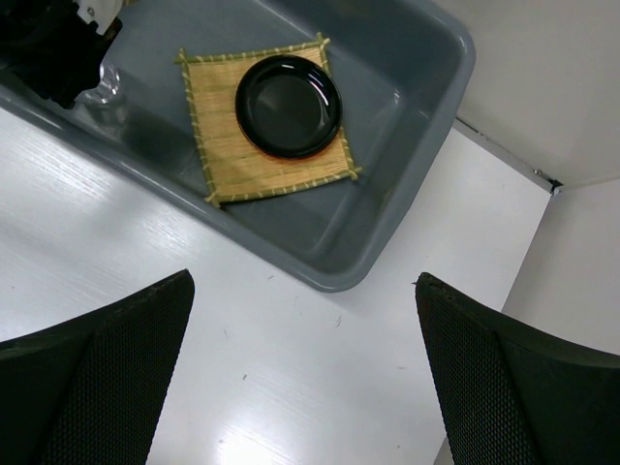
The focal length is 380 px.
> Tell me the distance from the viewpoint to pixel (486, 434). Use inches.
Its depth is about 3.4 inches.
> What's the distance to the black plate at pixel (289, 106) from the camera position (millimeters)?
It's roughly 549 millimeters from the lens.
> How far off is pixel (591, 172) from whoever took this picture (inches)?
Looks like 23.7 inches.
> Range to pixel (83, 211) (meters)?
The depth is 0.501 meters.
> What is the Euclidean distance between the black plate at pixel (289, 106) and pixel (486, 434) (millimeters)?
About 521 millimeters.
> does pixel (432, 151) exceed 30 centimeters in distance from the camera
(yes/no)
Yes.
